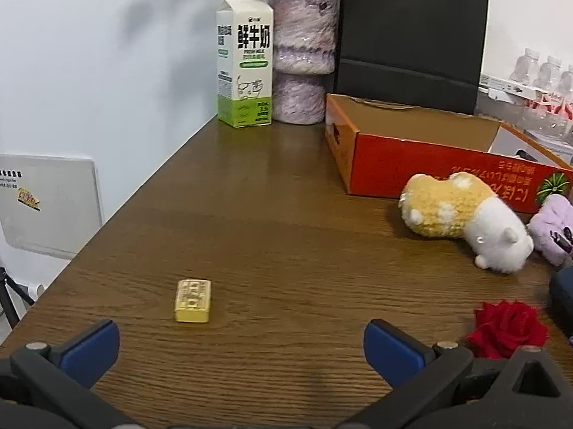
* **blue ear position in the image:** Blue ear not visible
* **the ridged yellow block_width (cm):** 2.3
